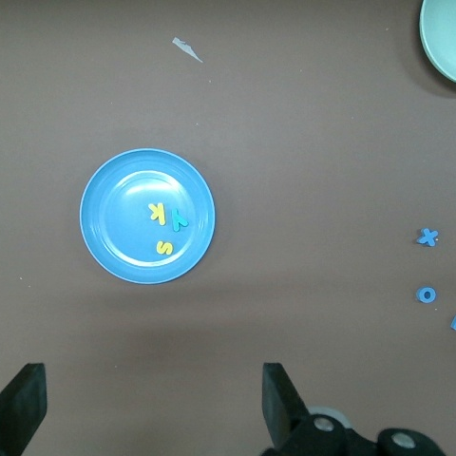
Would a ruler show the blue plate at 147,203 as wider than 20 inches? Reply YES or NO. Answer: NO.
